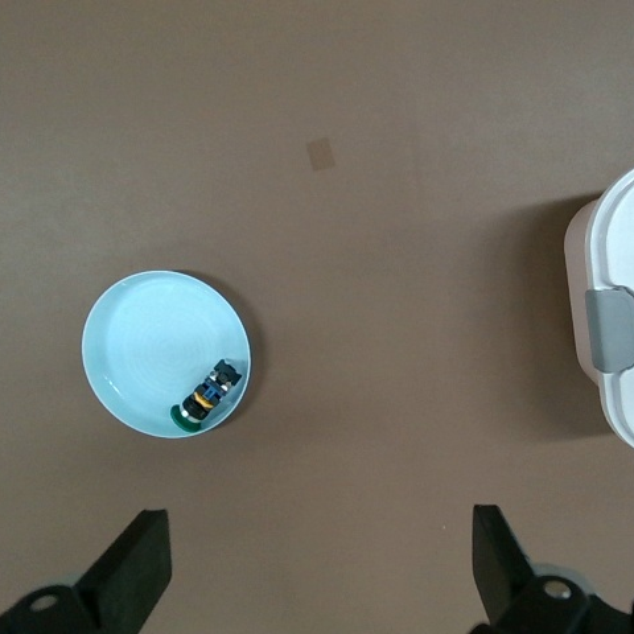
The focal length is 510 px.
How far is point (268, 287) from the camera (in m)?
0.552
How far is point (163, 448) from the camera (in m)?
0.592
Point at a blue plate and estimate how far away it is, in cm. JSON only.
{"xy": [160, 329], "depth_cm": 56.5}
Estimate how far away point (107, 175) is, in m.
0.541
